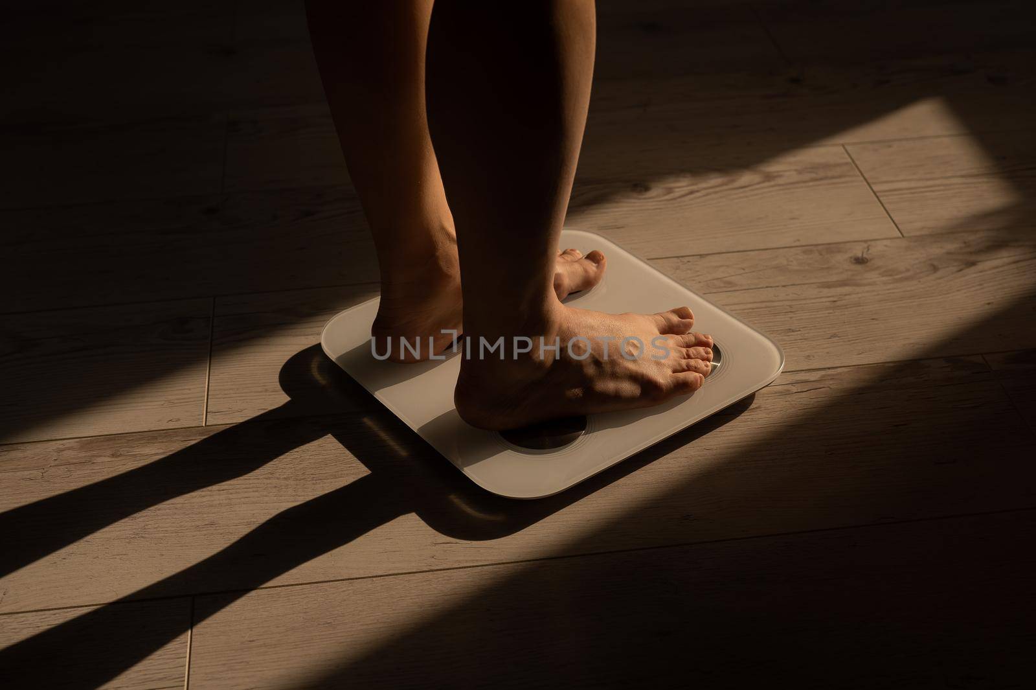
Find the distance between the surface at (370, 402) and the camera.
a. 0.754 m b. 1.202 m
b.

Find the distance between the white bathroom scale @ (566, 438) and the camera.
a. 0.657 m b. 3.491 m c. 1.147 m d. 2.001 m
c.

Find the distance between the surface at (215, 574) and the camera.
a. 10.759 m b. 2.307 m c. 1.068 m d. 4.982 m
c.

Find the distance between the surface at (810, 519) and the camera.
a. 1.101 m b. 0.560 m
a.

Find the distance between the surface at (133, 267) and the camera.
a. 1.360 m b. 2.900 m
a.

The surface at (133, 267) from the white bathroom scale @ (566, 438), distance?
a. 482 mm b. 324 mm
a.

